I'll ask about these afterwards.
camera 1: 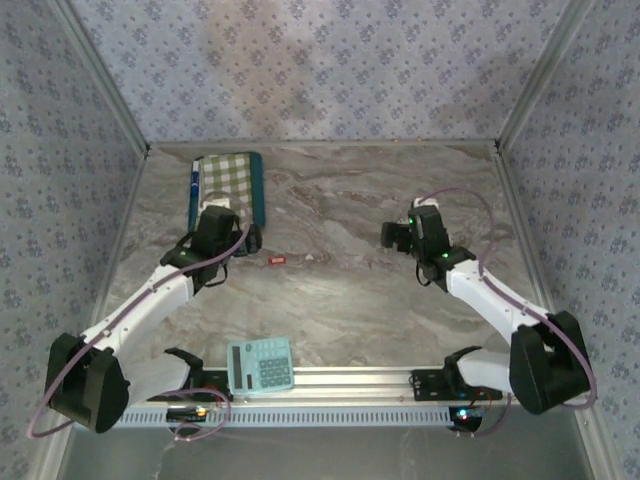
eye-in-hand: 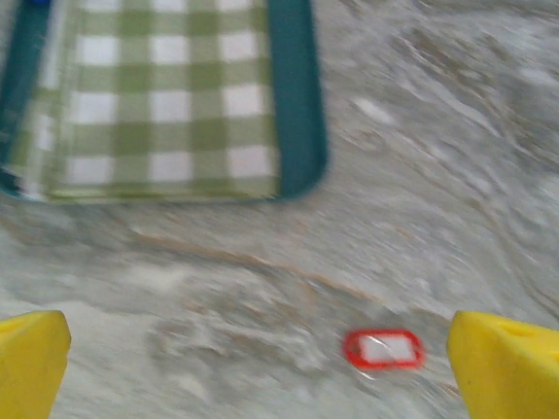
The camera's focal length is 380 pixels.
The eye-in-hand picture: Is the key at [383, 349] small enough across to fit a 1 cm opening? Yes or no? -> no
